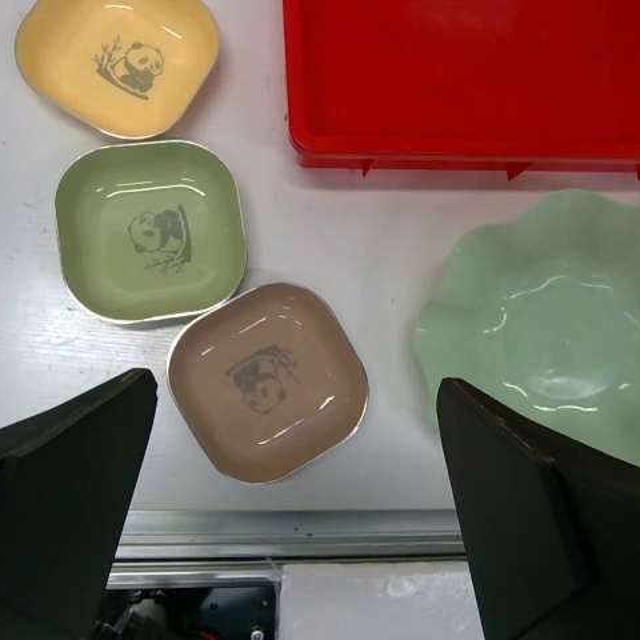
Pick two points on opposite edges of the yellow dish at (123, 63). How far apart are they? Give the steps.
Real span: about 14.8 cm
Edge pixels: (20, 69), (210, 69)
Apparent span = 210 - 20 = 190 px
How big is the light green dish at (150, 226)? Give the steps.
Real span: about 14.4 cm
Edge pixels: (58, 242), (241, 220)
Apparent span = sqrt((241 - 58)^2 + (242 - 220)^2) = 184 px
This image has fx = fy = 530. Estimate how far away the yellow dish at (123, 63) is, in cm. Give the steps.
Depth = focal length * real span / apparent span = 530 * 14.8 / 190 = 41.3 cm
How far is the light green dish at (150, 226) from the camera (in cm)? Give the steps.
Depth = focal length * real span / apparent span = 530 * 14.4 / 184 = 41.5 cm
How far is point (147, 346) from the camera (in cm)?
43.5
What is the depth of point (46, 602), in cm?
9.2
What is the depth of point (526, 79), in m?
0.517
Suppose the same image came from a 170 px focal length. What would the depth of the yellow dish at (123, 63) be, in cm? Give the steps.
Depth = focal length * real span / apparent span = 170 * 14.8 / 190 = 13.2 cm
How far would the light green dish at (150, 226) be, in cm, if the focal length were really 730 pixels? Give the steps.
Depth = focal length * real span / apparent span = 730 * 14.4 / 184 = 57.1 cm
